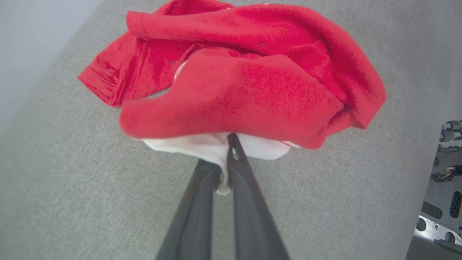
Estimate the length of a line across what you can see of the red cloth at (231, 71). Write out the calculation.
True size ≈ 27.1 cm
Opposite edges: (91, 63), (380, 81)
Size in pixels = √((380 − 91)² + (81 − 63)²) = 290 px
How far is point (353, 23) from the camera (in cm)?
21.9
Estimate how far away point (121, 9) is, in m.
0.250
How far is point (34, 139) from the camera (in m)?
0.205
